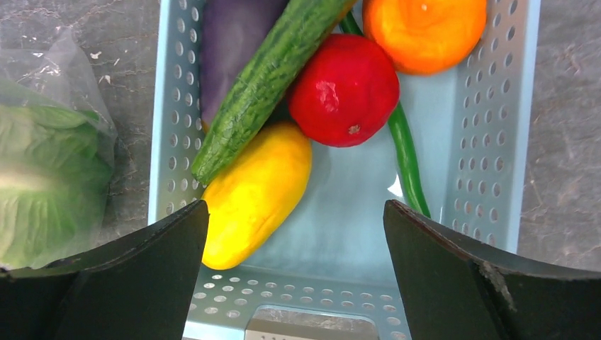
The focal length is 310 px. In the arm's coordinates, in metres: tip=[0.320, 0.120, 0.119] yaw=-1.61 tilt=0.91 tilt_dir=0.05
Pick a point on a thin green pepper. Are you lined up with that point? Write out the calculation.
Thin green pepper: at (403, 150)
Where the gripper would land if lowered straight down: (311, 193)
Offset right in the image: about 0.072 m
Offset up in the image: about 0.034 m
Image right, in the arm's axes = (cos(yaw), sin(yaw)) = (cos(-1.61), sin(-1.61)) = (-0.039, -0.999)
Image up, in the arm's axes = (-sin(yaw), cos(yaw)) = (0.999, -0.039)
Move = offset right * image right + offset up * image up = 0.072 * (-0.039, -0.999) + 0.034 * (0.999, -0.039) = (0.031, -0.073) m
Goal = tip + move = (0.320, 0.120) + (0.031, -0.073) = (0.351, 0.047) m
Distance to move = sqrt(0.031^2 + (-0.073)^2) = 0.079 m
Lined up (within 0.02 m)? 0.079 >= 0.02, so no
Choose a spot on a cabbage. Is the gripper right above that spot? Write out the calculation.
Cabbage: at (55, 170)
Where the gripper would land if lowered straight down: (311, 193)
Offset right in the image: about -0.162 m
Offset up in the image: about 0.020 m
Image right, in the arm's axes = (cos(yaw), sin(yaw)) = (cos(-1.61), sin(-1.61)) = (-0.039, -0.999)
Image up, in the arm's axes = (-sin(yaw), cos(yaw)) = (0.999, -0.039)
Move = offset right * image right + offset up * image up = -0.162 * (-0.039, -0.999) + 0.020 * (0.999, -0.039) = (0.026, 0.161) m
Goal = tip + move = (0.320, 0.120) + (0.026, 0.161) = (0.346, 0.281) m
Distance to move = sqrt(0.026^2 + 0.161^2) = 0.163 m
Lined up (within 0.02 m)? 0.163 >= 0.02, so no
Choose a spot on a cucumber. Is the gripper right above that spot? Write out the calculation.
Cucumber: at (310, 18)
Where the gripper would land if lowered straight down: (311, 193)
Offset right in the image: about 0.006 m
Offset up in the image: about 0.102 m
Image right, in the arm's axes = (cos(yaw), sin(yaw)) = (cos(-1.61), sin(-1.61)) = (-0.039, -0.999)
Image up, in the arm's axes = (-sin(yaw), cos(yaw)) = (0.999, -0.039)
Move = offset right * image right + offset up * image up = 0.006 * (-0.039, -0.999) + 0.102 * (0.999, -0.039) = (0.102, -0.010) m
Goal = tip + move = (0.320, 0.120) + (0.102, -0.010) = (0.422, 0.110) m
Distance to move = sqrt(0.102^2 + (-0.010)^2) = 0.102 m
Lined up (within 0.02 m)? 0.102 >= 0.02, so no
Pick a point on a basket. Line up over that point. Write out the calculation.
Basket: at (319, 270)
Where the gripper would land if lowered straight down: (311, 193)
Offset right in the image: about 0.007 m
Offset up in the image: about -0.065 m
Image right, in the arm's axes = (cos(yaw), sin(yaw)) = (cos(-1.61), sin(-1.61)) = (-0.039, -0.999)
Image up, in the arm's axes = (-sin(yaw), cos(yaw)) = (0.999, -0.039)
Move = offset right * image right + offset up * image up = 0.007 * (-0.039, -0.999) + (-0.065) * (0.999, -0.039) = (-0.065, -0.004) m
Goal = tip + move = (0.320, 0.120) + (-0.065, -0.004) = (0.255, 0.116) m
Distance to move = sqrt((-0.065)^2 + (-0.004)^2) = 0.065 m
Lined up before moving (within 0.02 m)? 0.065 >= 0.02, so no
